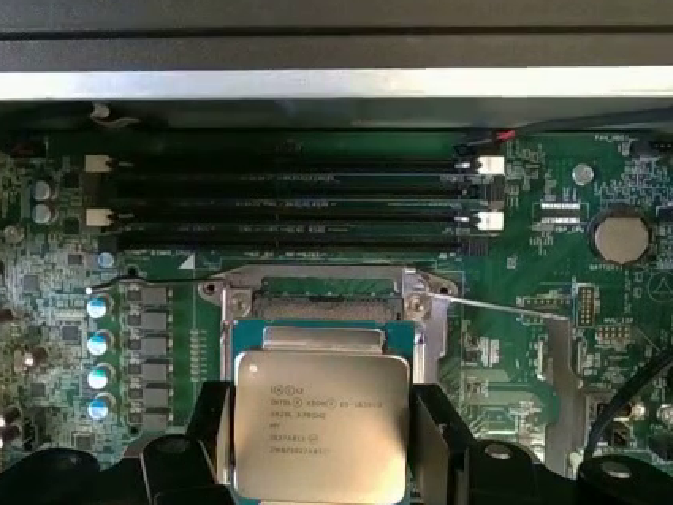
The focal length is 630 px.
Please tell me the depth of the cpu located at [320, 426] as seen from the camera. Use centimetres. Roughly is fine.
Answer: 14 cm from the camera.
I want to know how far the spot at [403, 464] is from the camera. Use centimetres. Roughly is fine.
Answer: Around 14 cm.
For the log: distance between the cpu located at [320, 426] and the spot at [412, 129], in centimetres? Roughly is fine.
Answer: Somewhere around 14 cm.
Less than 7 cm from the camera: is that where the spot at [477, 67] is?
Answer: Nope
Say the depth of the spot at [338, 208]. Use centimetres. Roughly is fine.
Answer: That's 25 cm.
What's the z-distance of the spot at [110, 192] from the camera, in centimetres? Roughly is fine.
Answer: About 24 cm.
